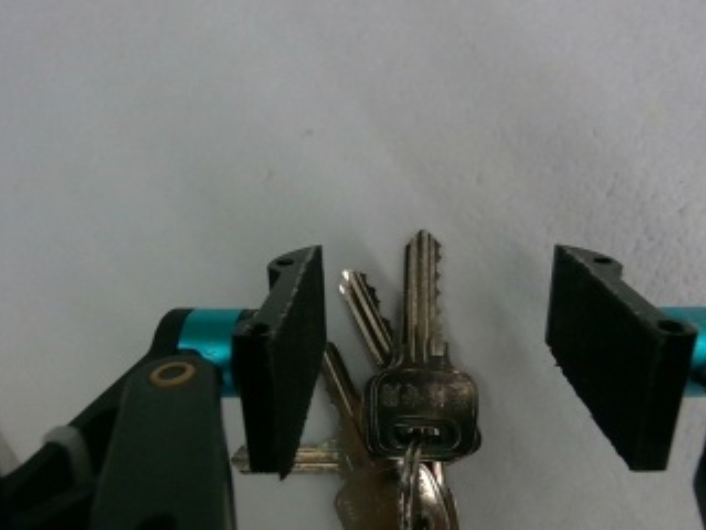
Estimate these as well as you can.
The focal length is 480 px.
Operator: Give me the depth of the spot at (574,453).
Robot: The camera is 115 mm from the spot at (574,453).
Operator: I want to know how far the spot at (669,327) is from the camera.
Robot: Somewhere near 67 mm.
Operator: Could you estimate how far the spot at (435,173) is from the camera?
Robot: Roughly 124 mm.
Operator: Judge whether the spot at (354,193) lies more than 300 mm away from the camera.
Robot: no
